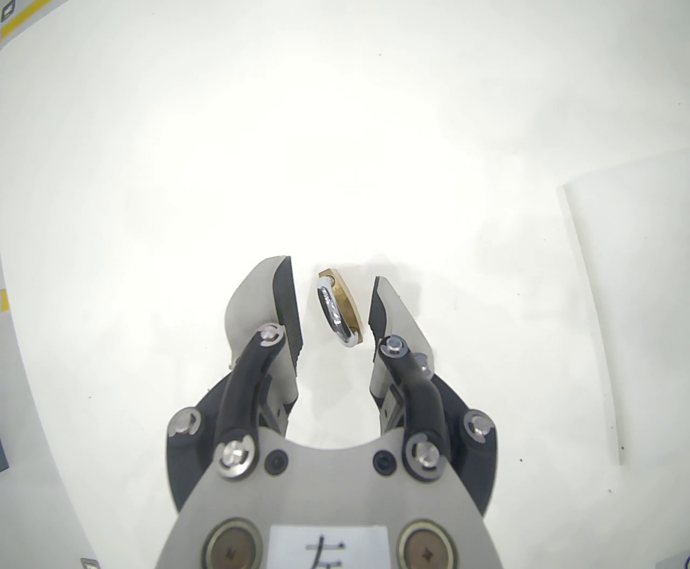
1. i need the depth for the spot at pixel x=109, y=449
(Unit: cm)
approximately 20.7 cm
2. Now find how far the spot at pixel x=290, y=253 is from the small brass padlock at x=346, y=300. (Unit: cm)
approximately 6.1 cm
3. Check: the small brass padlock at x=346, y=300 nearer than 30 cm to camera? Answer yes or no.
yes
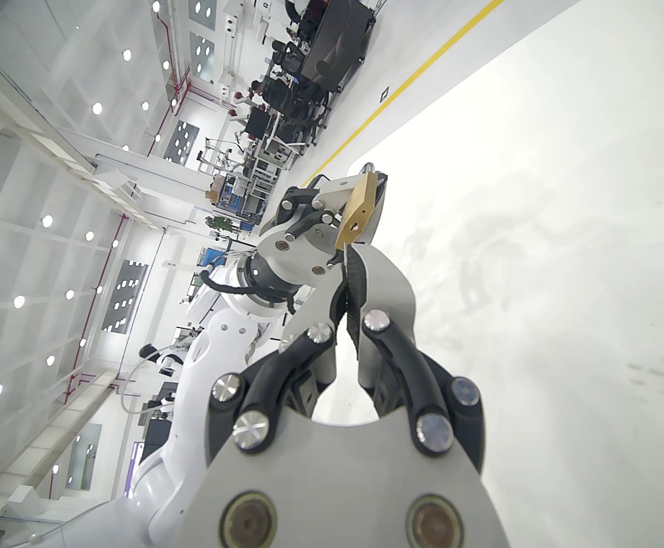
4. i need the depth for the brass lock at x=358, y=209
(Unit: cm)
approximately 16.3 cm
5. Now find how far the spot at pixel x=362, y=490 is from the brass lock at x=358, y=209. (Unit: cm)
approximately 14.0 cm
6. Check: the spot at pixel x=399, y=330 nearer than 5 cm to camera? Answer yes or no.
no
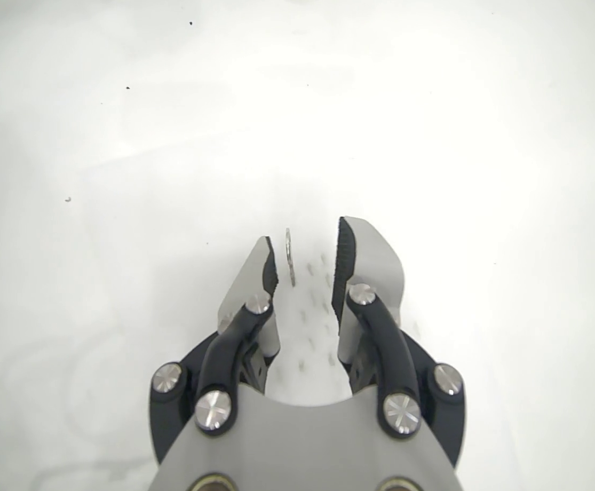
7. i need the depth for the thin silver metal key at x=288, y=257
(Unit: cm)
approximately 14.6 cm
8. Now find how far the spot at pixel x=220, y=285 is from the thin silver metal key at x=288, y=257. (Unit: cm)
approximately 4.1 cm
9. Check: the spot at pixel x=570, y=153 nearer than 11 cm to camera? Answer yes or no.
no
